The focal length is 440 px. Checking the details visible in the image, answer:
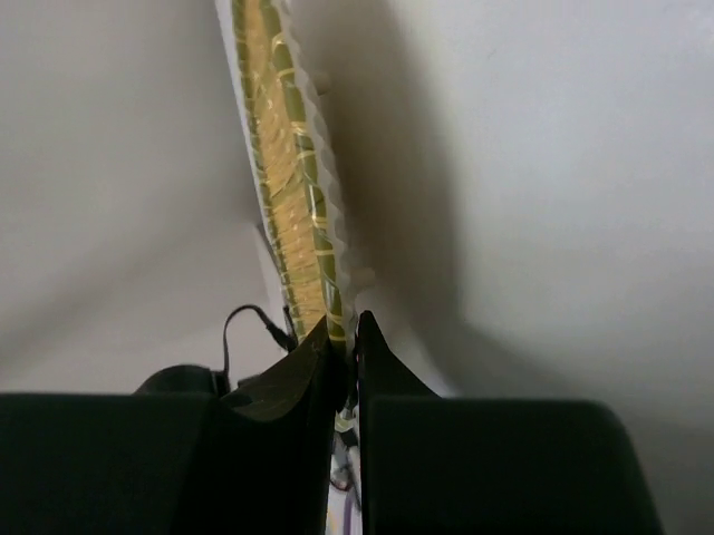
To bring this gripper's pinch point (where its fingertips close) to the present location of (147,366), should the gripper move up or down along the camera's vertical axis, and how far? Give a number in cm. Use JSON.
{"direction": "down", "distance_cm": 12.9}

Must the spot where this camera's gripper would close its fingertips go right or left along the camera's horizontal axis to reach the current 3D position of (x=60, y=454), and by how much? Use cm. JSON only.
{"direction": "left", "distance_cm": 1.6}

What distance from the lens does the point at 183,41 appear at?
47.9 cm

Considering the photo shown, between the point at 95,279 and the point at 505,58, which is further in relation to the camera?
the point at 95,279

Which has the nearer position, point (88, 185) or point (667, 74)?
point (667, 74)

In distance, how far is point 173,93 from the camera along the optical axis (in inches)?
19.55

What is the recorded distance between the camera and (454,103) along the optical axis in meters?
0.084

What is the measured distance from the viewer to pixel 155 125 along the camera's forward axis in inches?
19.87

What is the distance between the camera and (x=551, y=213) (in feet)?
0.220

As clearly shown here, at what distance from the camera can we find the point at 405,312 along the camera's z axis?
0.462 ft

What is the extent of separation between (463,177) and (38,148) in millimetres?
550

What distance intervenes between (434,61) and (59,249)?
1.911 feet

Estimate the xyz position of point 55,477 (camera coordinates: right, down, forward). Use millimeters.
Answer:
(-22, 15, 31)

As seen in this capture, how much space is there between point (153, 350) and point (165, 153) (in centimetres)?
28.5

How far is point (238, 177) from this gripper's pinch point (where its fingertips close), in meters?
0.464

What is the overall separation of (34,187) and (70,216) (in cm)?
4.6

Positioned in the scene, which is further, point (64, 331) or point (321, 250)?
point (64, 331)

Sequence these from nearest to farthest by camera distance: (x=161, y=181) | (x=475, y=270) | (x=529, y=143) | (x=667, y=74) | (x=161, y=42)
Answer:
1. (x=667, y=74)
2. (x=529, y=143)
3. (x=475, y=270)
4. (x=161, y=42)
5. (x=161, y=181)

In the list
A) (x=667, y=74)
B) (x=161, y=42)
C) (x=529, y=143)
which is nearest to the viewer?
(x=667, y=74)

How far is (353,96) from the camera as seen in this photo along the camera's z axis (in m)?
0.136

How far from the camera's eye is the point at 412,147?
10.7 cm

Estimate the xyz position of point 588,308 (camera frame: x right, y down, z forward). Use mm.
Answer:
(33, 7, 65)

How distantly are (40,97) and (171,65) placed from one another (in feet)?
0.446

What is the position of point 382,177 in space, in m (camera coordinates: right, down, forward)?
(0.005, -0.026, 0.131)

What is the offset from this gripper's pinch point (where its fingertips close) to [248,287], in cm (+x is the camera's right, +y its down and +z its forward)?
(-16.7, 1.4, 49.0)

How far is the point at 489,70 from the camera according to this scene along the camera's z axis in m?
0.072

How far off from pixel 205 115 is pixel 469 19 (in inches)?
20.09
